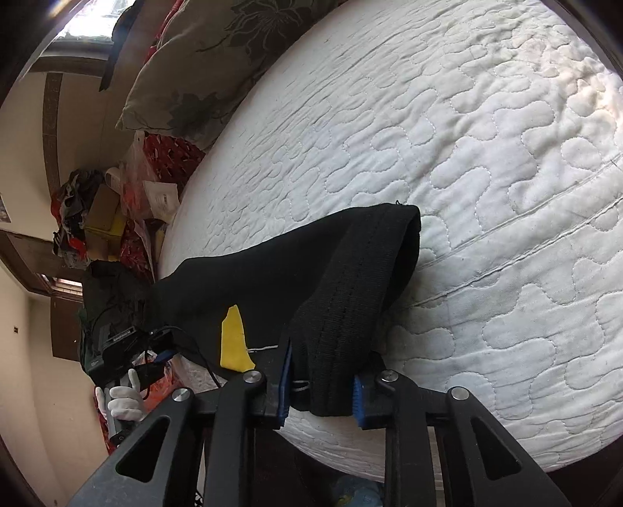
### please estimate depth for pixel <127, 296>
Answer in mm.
613

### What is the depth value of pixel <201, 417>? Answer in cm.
6

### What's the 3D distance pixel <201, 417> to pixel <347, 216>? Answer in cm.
12

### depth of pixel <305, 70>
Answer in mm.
205

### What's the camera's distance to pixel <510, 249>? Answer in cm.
7

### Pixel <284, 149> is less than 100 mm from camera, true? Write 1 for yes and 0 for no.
0

